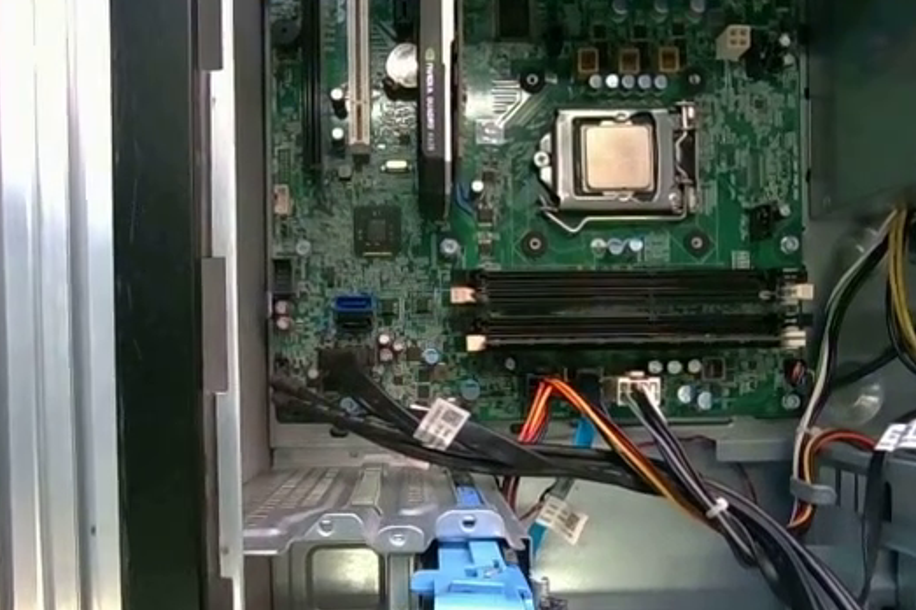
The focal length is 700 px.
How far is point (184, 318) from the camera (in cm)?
15.7
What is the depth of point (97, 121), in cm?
32.7
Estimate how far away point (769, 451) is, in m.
0.323
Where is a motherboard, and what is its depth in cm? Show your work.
Location: (536, 174)
Opposite edges: (272, 184), (801, 184)
Apparent size = 801 - 272 = 529 px
Real size: about 24.2 cm
Distance from the camera = focal length * real size / apparent size = 700 * 24.2 / 529 = 32.0 cm
